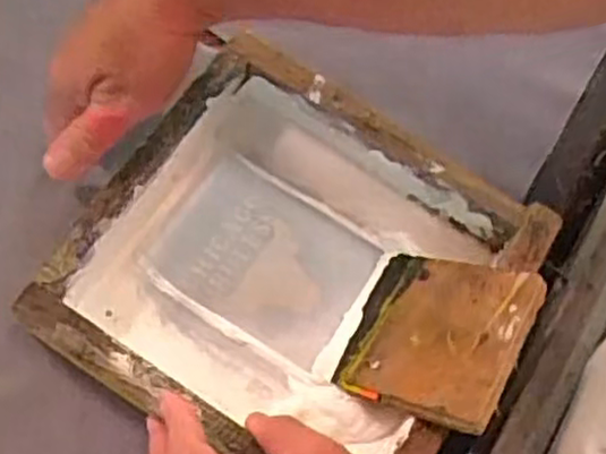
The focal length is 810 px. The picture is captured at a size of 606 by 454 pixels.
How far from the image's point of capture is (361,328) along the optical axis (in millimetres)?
514

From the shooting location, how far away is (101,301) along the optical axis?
0.522 m

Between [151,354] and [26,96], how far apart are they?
8.45 inches

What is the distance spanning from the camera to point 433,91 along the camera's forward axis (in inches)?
23.26

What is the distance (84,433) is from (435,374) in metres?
0.213

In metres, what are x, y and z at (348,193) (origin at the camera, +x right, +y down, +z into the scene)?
(0.032, -0.024, 0.568)

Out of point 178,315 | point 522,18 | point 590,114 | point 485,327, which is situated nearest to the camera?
point 522,18

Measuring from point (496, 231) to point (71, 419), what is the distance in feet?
0.978

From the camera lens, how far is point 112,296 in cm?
52.5

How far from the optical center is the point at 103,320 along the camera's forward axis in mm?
520

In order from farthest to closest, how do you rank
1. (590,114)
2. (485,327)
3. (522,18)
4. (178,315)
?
(590,114) > (178,315) > (485,327) > (522,18)

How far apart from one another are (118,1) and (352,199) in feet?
0.708

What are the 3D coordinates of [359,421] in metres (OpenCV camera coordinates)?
(0.035, 0.119, 0.492)

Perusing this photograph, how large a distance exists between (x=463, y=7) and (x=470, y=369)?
7.69 inches

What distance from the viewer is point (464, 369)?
1.492 ft

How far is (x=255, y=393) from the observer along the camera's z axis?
1.664 feet

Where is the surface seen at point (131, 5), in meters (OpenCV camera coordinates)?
(-0.091, -0.118, 0.431)

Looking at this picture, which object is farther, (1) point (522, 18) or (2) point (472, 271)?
(2) point (472, 271)

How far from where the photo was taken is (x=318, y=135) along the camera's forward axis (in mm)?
573

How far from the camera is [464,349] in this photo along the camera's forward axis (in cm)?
46.4

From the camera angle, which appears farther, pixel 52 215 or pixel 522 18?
pixel 52 215

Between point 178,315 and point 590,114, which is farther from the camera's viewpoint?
point 590,114

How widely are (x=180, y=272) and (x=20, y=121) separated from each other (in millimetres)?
165
